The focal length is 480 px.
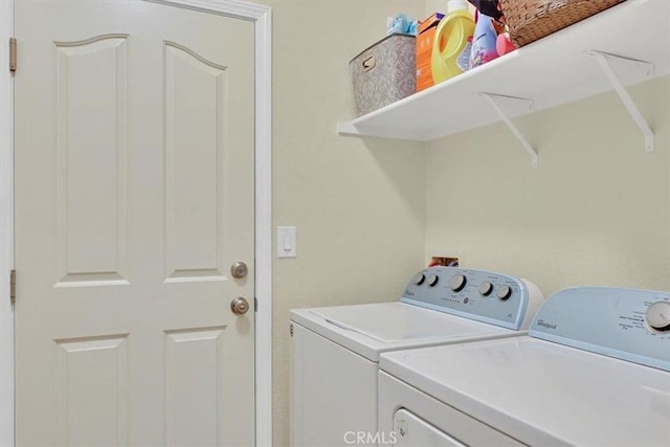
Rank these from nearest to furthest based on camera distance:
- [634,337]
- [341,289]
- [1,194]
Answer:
[634,337] < [1,194] < [341,289]

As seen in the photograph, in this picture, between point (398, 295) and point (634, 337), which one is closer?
point (634, 337)

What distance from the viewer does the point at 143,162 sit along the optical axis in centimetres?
164

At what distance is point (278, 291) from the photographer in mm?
1816

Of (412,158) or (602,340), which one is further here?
(412,158)

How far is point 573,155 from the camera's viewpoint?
56.9 inches

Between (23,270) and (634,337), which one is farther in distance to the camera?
(23,270)

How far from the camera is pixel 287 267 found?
1832 millimetres

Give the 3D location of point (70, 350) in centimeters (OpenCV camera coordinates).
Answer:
(-85, 41, 155)

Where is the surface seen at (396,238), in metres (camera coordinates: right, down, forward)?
(0.26, 0.06, 2.03)

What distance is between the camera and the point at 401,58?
1720 mm

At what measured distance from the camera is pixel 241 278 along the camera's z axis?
1.76 m

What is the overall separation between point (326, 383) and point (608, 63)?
1137 mm

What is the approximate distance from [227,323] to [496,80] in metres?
1.20

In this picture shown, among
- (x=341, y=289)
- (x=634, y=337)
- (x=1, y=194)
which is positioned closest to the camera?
(x=634, y=337)

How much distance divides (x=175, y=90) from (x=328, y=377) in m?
1.09

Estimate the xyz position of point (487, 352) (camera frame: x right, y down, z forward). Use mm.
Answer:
(362, 306, 1150)

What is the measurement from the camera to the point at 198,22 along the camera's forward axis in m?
1.71

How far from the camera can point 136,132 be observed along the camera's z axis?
1625 mm

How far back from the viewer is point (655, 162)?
123cm

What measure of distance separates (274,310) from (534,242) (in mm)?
941

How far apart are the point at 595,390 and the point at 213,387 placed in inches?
49.8

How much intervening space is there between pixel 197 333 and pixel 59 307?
1.45ft
